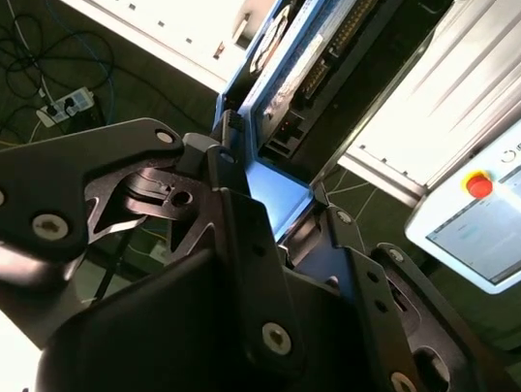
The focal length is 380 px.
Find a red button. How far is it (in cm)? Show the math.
Pixel: (479, 186)
Opposite edges: (471, 178), (488, 195)
Size in pixels = √((488 − 471)² + (195 − 178)²) = 24 px
True size ≈ 3.3 cm
Depth = focal length × true size ÷ size in pixels = 380 × 3.3 ÷ 24 = 52.2 cm
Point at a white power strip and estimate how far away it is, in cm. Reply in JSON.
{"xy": [79, 101], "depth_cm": 140.5}
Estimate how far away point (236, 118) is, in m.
0.16
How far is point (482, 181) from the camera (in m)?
0.49
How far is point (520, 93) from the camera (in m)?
0.49
